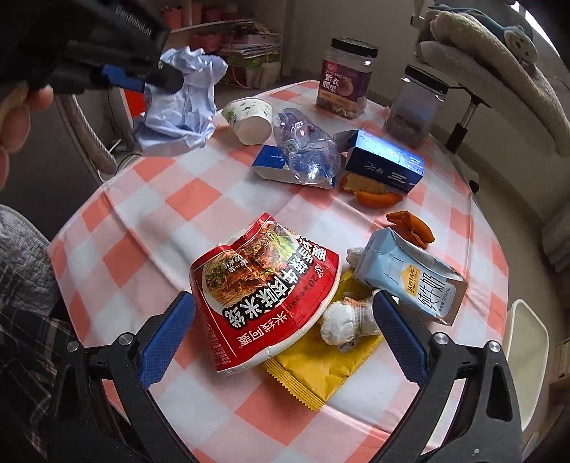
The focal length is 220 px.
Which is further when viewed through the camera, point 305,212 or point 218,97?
point 218,97

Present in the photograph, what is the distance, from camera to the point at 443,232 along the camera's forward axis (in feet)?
0.86

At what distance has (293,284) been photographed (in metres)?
0.16

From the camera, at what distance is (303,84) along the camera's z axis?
1.652 feet

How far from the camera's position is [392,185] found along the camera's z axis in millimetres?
296

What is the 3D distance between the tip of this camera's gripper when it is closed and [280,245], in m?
0.05

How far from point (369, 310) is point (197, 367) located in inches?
6.16

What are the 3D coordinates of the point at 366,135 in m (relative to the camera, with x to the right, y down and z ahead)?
(0.112, -0.133, 0.266)

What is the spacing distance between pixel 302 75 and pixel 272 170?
1320 millimetres

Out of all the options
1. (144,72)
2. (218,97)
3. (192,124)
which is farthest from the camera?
(218,97)

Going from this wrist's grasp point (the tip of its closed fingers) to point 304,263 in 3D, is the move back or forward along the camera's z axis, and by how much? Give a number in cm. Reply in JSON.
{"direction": "forward", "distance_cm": 4.7}

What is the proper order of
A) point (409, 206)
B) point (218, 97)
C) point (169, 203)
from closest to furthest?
point (169, 203) → point (409, 206) → point (218, 97)

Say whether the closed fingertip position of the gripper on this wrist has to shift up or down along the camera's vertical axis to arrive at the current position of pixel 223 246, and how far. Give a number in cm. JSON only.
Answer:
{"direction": "up", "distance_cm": 2.6}

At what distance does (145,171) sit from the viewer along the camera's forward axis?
28.5 centimetres

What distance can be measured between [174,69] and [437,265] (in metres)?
0.28

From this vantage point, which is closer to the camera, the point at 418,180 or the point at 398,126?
the point at 418,180

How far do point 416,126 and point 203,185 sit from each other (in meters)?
0.41

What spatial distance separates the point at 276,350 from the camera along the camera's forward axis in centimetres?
14.4

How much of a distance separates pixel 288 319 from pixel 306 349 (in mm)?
43

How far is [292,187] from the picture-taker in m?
0.28

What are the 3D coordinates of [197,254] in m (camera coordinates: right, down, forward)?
(-0.092, 0.023, 0.218)

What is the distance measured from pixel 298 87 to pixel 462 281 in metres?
0.56

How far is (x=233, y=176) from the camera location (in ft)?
0.94

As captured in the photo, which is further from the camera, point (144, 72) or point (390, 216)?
point (390, 216)

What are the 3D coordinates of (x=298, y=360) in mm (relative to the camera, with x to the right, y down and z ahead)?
(11, 105, 159)

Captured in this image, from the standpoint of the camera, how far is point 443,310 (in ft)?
0.55

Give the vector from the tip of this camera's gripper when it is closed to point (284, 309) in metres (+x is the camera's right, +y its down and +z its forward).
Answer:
(-0.002, 0.019, 0.022)
